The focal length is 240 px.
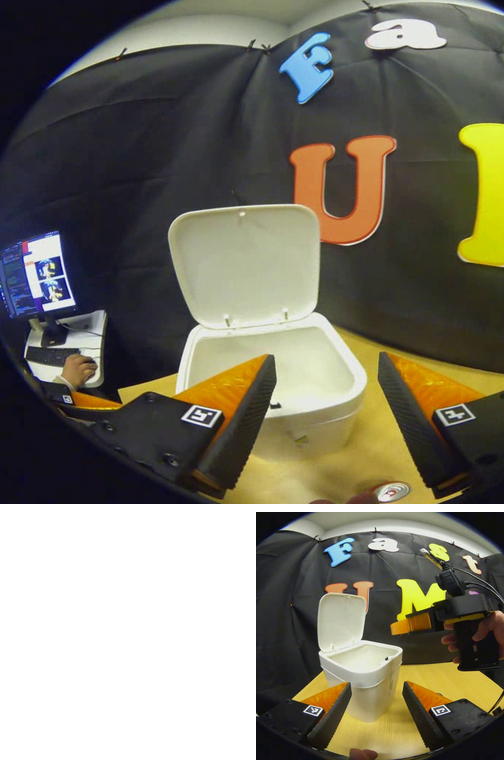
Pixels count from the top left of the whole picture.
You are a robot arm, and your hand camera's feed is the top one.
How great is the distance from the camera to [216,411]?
7.7cm

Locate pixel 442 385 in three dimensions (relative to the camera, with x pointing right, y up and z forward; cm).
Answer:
(8.6, -7.7, 6.7)

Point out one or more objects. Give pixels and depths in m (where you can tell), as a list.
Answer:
- bin [275, 394]
- lid [245, 267]: 0.325 m
- lit computer monitor [34, 274]
- keyboard [49, 356]
- pop can [391, 491]

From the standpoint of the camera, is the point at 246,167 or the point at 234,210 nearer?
the point at 234,210

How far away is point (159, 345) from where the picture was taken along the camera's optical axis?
3.260ft

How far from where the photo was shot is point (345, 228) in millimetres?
533

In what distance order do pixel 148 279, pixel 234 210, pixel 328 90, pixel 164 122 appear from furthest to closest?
pixel 148 279 → pixel 164 122 → pixel 328 90 → pixel 234 210

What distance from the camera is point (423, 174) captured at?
1.105 feet

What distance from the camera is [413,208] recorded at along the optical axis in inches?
14.52

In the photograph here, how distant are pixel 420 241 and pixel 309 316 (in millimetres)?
280

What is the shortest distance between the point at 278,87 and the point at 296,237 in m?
0.697

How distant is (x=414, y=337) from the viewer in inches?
16.74

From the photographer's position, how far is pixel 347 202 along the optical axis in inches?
20.60

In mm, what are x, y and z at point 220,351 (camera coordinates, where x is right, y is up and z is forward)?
(-63, -184, 358)

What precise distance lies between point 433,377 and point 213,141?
889 millimetres

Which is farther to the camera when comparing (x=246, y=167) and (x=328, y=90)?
(x=246, y=167)

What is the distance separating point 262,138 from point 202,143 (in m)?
0.208

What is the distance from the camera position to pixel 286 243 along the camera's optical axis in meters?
0.314
